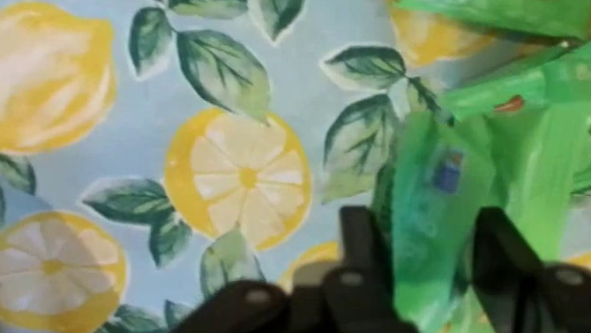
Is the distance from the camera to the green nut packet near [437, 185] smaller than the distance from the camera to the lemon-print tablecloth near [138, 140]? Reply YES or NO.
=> YES
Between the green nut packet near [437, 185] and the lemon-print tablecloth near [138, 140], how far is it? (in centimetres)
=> 19.1
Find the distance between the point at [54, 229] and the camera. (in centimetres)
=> 34.4
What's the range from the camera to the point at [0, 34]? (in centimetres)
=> 30.8
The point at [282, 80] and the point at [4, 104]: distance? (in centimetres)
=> 13.7
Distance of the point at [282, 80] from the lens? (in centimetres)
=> 31.0
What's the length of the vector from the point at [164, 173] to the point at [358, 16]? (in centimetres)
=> 12.4
